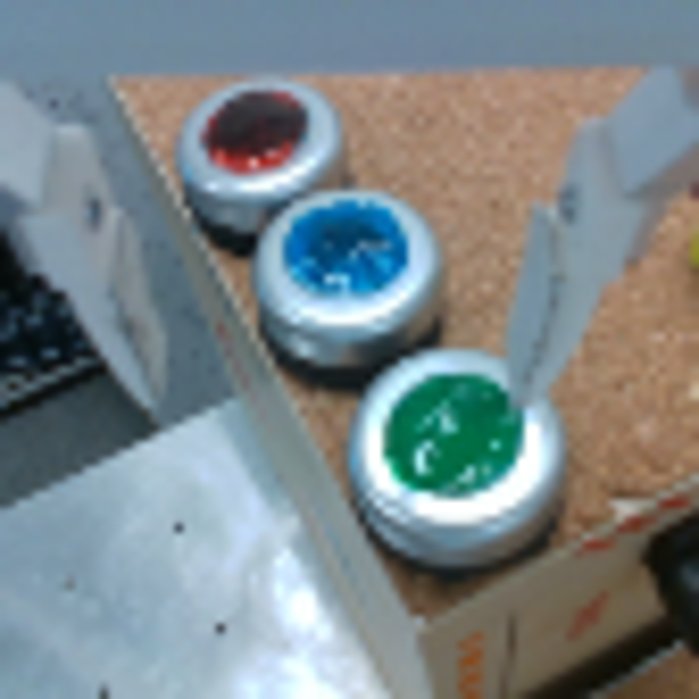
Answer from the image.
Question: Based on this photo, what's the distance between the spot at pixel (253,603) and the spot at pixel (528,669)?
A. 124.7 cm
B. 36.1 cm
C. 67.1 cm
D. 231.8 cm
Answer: B

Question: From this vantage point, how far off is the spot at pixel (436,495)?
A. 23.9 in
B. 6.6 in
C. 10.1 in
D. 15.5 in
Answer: C

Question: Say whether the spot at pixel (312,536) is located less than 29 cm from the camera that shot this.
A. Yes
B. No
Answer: B

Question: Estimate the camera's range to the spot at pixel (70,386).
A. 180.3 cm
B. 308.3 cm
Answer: A

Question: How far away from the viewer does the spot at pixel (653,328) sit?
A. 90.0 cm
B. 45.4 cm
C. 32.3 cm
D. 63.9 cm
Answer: C

